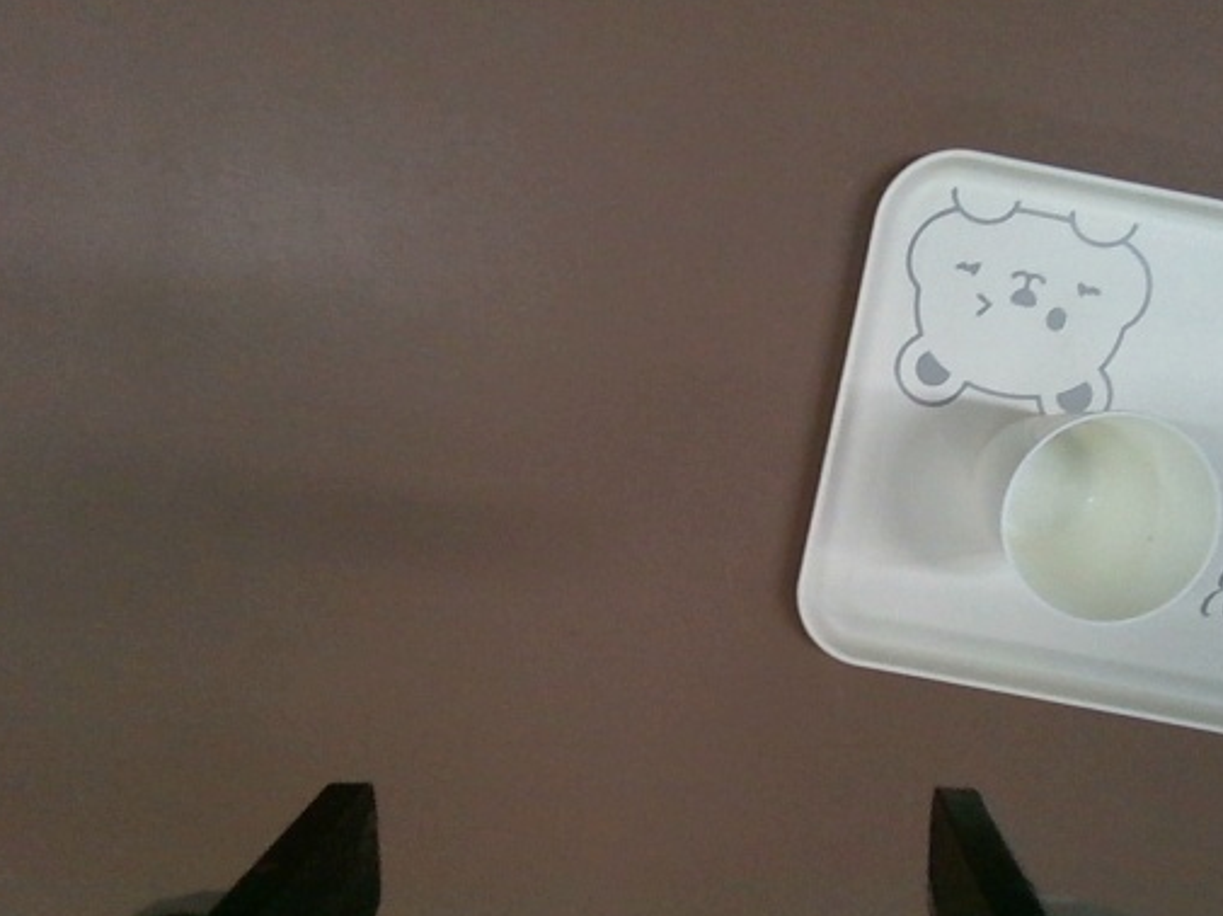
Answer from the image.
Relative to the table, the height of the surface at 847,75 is 0.0 cm.
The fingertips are 25.6 cm off the table.
